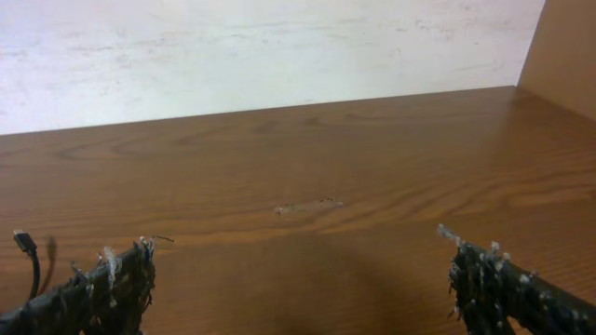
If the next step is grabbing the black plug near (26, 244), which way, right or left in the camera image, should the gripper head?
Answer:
left
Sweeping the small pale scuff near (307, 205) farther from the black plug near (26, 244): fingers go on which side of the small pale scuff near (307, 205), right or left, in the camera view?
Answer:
left
